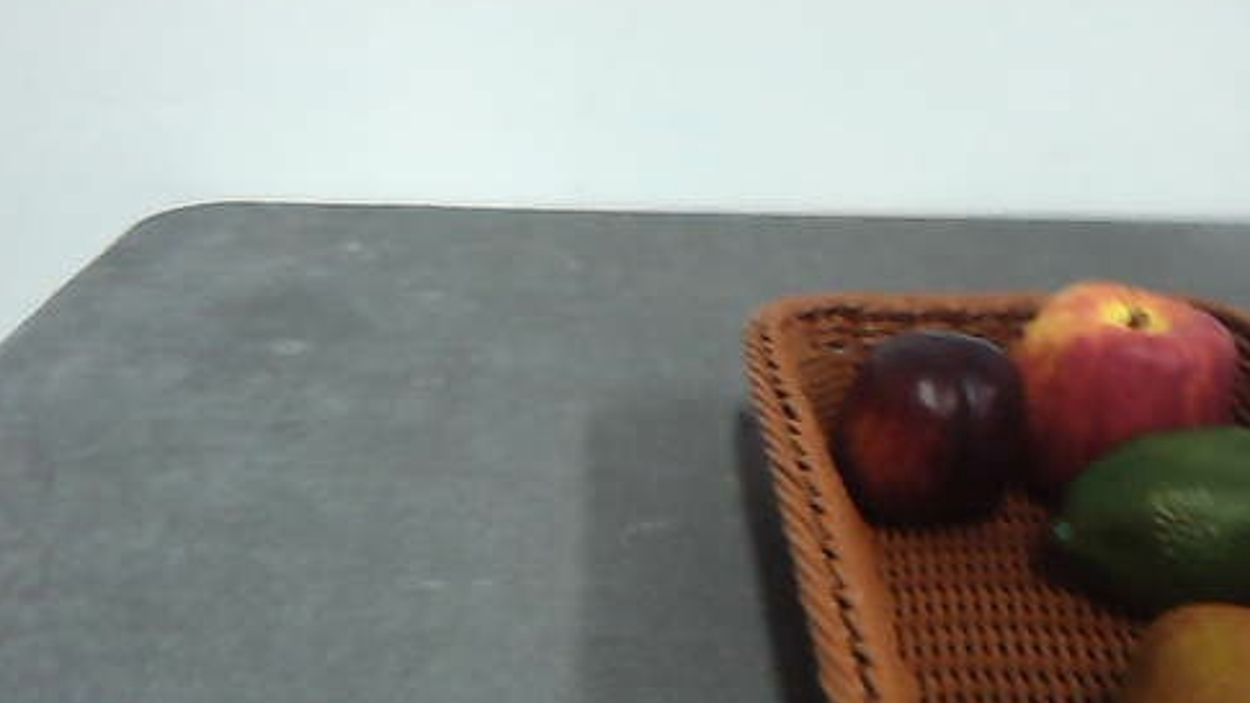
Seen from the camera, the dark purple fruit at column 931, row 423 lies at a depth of 0.377 meters.
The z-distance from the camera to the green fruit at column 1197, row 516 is 0.338 meters.
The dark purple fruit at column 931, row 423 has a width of 0.059 meters.
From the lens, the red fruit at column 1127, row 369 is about 0.376 meters away.
